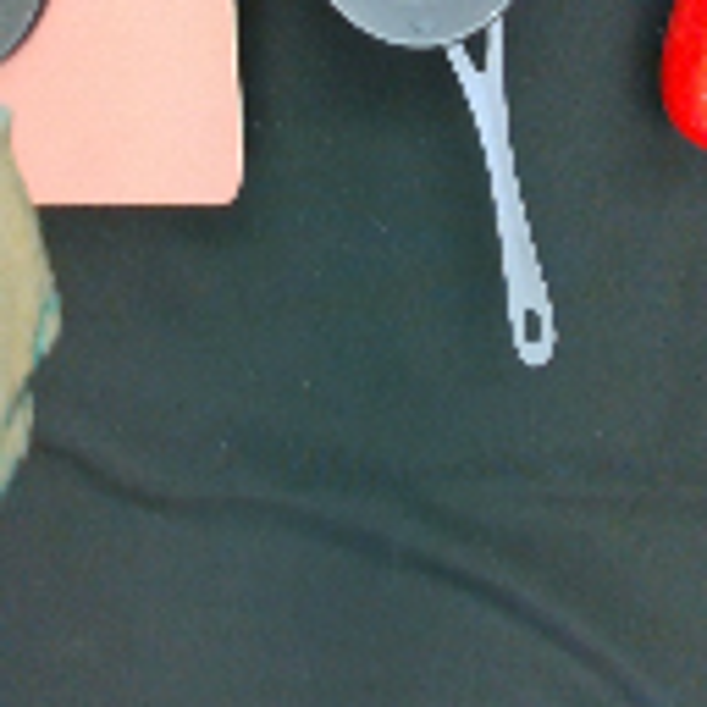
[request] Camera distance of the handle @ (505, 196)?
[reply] Roughly 0.263 m
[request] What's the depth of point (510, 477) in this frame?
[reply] Roughly 0.357 m
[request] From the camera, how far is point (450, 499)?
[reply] Roughly 0.359 m
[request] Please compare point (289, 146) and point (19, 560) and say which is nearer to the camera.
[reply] Point (289, 146)
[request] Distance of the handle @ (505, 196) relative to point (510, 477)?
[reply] Roughly 0.136 m
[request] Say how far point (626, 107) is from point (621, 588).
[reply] Roughly 0.198 m
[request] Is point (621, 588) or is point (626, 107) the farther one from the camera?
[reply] Point (621, 588)
